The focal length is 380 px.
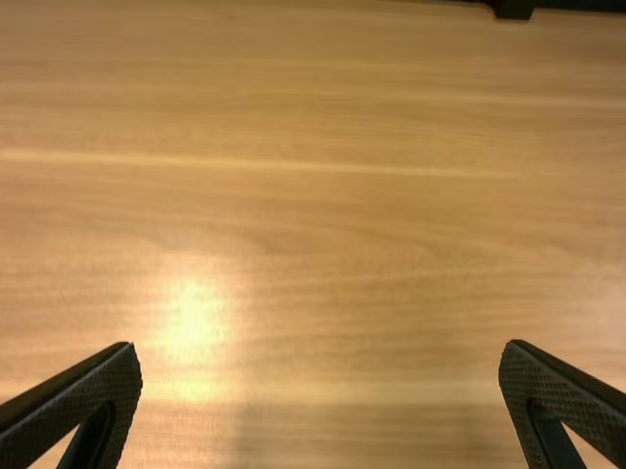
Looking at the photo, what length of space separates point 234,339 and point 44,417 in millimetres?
141

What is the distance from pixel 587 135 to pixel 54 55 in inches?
19.68

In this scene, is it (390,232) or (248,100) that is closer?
(390,232)

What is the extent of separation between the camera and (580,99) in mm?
379

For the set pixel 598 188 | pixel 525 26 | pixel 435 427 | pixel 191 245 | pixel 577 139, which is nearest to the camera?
pixel 435 427

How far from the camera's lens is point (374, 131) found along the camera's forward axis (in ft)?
1.051

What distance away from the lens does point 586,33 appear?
1.584 feet

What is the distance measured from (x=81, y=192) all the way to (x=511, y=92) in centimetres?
38.9

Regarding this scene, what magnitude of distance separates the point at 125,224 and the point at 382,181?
6.99 inches

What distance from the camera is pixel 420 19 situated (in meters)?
0.475

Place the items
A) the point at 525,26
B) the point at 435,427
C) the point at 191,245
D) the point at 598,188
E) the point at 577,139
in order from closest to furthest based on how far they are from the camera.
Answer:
the point at 435,427 < the point at 191,245 < the point at 598,188 < the point at 577,139 < the point at 525,26

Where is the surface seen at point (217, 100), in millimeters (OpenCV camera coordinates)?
(-86, -116, 332)

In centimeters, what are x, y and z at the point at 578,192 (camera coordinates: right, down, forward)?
(20.1, -3.1, 29.0)

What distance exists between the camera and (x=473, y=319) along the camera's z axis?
0.215 metres

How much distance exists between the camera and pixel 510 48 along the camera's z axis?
440mm

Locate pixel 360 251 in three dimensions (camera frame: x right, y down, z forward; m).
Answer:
(0.028, 0.012, 0.240)

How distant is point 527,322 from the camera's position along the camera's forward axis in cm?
21.6

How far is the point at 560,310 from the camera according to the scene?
223mm

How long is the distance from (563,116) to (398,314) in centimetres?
28.2

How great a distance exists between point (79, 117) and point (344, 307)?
0.262 meters

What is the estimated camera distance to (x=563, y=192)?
0.947 feet

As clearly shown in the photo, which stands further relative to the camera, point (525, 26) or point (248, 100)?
point (525, 26)

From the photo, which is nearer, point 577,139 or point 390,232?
point 390,232
